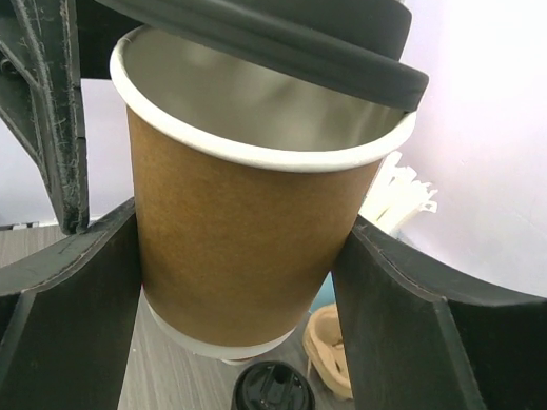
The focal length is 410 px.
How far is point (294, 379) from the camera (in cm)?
44.8
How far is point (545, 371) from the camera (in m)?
0.05
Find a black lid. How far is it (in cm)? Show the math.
Location: (270, 389)
Endpoints: (234, 388), (310, 388)
Span in pixels = 310 - 234 = 76 px
Real span: about 8.2 cm
Depth = focal length * real span / span in pixels = 410 * 8.2 / 76 = 44.2 cm
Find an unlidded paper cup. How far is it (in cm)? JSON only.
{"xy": [256, 160], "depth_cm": 7.5}
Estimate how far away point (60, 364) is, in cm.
7.7
